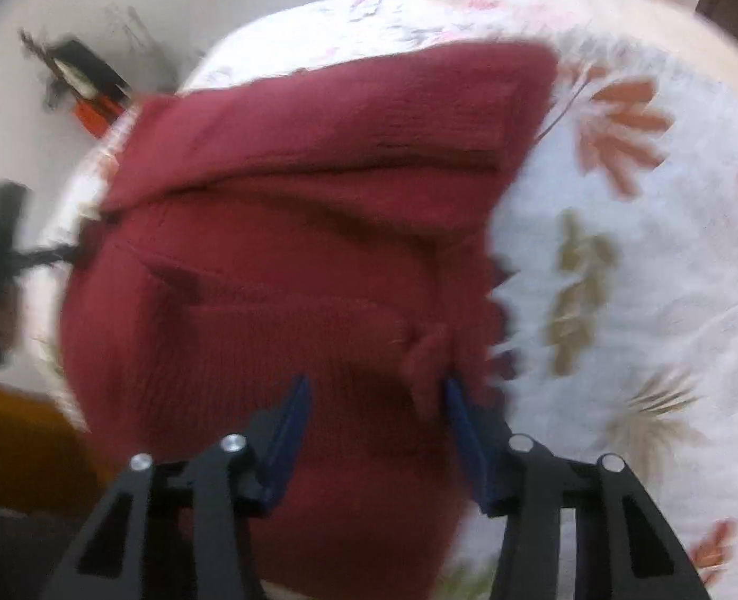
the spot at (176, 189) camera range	7.7 inches
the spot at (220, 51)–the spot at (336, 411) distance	59.4 inches
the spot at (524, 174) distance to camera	6.1 inches
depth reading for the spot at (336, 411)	5.3 inches
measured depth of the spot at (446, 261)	5.5 inches
